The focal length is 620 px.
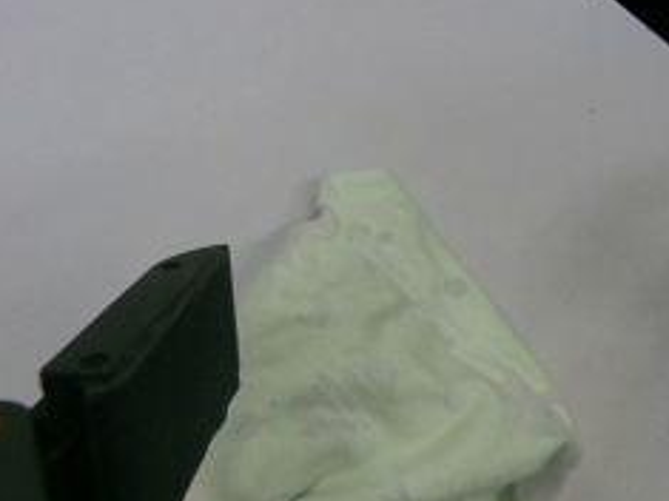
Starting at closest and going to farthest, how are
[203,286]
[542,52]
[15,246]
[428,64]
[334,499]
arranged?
[203,286] → [334,499] → [15,246] → [428,64] → [542,52]

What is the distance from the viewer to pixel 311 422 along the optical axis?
17.1 centimetres

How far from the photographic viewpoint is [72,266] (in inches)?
8.46

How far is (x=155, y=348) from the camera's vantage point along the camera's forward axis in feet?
0.252

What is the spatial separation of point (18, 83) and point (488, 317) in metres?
0.199

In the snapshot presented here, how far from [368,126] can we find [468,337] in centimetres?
12.8

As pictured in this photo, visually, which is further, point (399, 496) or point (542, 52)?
point (542, 52)

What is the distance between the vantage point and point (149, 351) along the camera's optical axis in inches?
2.98

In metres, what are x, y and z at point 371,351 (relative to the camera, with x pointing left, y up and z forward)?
(-0.011, -0.030, 0.184)

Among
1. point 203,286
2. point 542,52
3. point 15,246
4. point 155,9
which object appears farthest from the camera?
point 542,52

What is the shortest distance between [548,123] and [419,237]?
16.0cm

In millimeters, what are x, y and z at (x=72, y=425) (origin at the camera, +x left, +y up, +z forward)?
(28, -19, 70)

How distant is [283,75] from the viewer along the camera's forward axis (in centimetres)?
29.9

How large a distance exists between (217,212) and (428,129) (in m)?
0.121

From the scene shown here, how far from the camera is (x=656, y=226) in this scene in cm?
31.8

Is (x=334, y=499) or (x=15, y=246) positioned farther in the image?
(x=15, y=246)

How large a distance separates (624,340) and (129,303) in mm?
241

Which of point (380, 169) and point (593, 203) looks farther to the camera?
point (593, 203)

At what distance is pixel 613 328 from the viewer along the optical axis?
267 millimetres

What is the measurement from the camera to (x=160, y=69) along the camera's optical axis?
0.277 m

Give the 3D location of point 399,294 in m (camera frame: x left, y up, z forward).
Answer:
(-0.022, -0.015, 0.207)

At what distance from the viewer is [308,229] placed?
0.221 metres

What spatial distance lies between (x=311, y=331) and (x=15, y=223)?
0.108 metres
